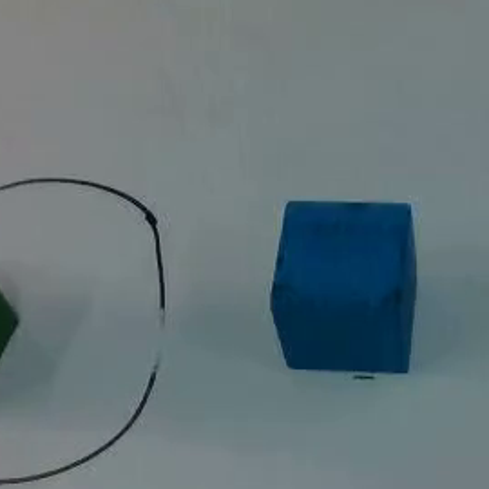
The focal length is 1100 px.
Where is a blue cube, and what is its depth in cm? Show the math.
Location: (345, 270)
Edges: (342, 370), (346, 203)
Size in pixels = √((346 - 342)² + (370 - 203)²) = 167 px
Physical size ≈ 6.8 cm
Depth = focal length · physical size / size in pixels = 1100 · 6.8 / 167 = 44.8 cm
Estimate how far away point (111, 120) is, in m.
0.55
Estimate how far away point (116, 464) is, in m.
0.45
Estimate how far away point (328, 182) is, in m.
0.51
